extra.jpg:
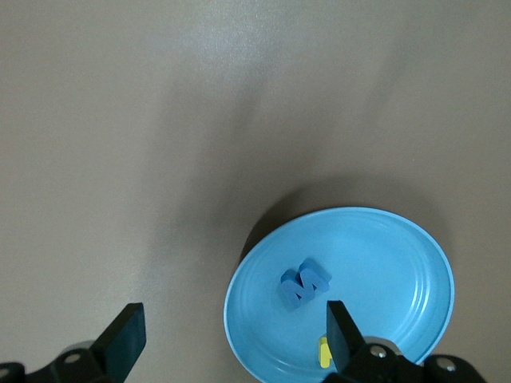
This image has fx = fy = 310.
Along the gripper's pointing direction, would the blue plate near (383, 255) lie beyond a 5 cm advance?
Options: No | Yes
Yes
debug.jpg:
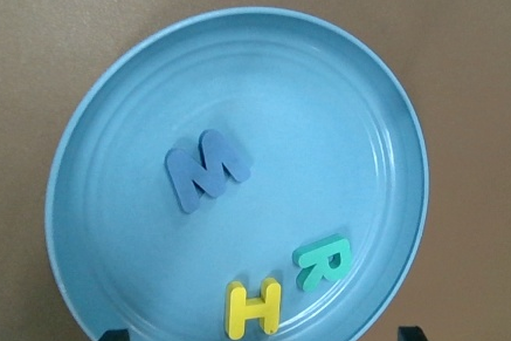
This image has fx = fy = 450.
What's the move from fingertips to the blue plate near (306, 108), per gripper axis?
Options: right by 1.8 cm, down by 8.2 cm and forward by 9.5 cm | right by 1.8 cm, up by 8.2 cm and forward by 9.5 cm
right by 1.8 cm, up by 8.2 cm and forward by 9.5 cm
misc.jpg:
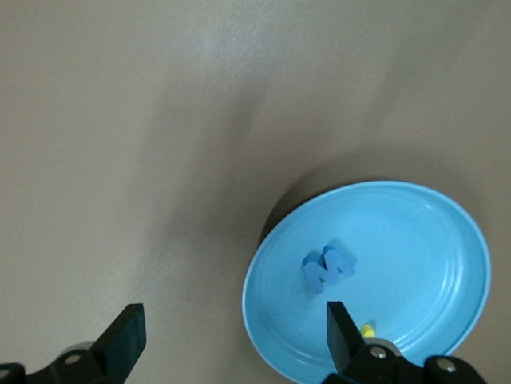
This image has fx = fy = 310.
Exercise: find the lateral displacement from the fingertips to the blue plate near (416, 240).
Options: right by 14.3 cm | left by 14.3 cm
right by 14.3 cm
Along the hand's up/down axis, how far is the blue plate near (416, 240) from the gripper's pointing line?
Up by 1.0 cm.
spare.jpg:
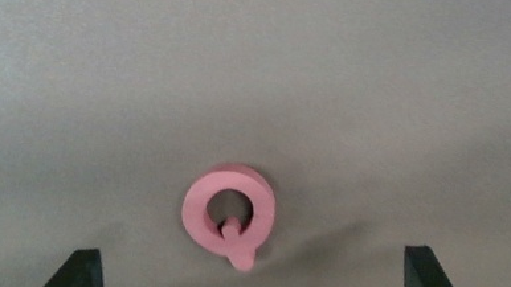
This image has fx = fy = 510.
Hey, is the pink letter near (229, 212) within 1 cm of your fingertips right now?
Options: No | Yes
No
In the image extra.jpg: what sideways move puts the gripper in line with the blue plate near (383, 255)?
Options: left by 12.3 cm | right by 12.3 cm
right by 12.3 cm
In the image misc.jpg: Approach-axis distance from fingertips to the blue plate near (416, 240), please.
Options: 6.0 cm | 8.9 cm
8.9 cm
